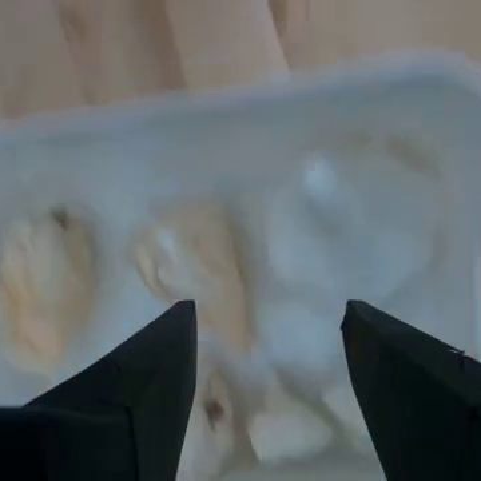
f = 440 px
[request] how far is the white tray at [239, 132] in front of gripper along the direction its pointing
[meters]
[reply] About 0.094 meters along the axis.
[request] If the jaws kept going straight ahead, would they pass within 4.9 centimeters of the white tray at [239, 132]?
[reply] yes
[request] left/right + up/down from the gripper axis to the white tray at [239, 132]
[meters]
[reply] Go 0.009 meters left and 0.035 meters up.
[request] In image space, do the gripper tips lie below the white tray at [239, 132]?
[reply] Yes.
